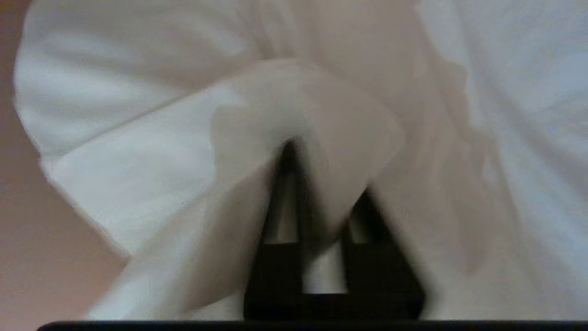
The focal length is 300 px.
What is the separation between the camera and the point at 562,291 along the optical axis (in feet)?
0.503

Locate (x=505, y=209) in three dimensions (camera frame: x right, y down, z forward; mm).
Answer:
(113, 23, 158)

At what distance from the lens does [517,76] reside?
0.514 ft

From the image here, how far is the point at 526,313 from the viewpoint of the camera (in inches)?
6.08

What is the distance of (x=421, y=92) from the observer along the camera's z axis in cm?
16.4

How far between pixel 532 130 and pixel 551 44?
0.154ft

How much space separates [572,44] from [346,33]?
0.386 feet

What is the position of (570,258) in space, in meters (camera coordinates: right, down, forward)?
(0.144, 0.048, 0.154)

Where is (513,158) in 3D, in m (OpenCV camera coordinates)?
(0.117, -0.004, 0.158)

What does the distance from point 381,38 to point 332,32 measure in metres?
0.027

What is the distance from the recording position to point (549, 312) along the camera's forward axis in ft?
0.501

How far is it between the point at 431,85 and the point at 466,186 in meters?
0.059

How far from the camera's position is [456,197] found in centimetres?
16.1

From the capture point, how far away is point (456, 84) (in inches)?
6.40

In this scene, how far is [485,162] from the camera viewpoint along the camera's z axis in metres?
0.161

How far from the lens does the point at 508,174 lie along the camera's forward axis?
15.8 centimetres

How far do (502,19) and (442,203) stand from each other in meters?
0.105

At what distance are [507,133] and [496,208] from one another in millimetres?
41
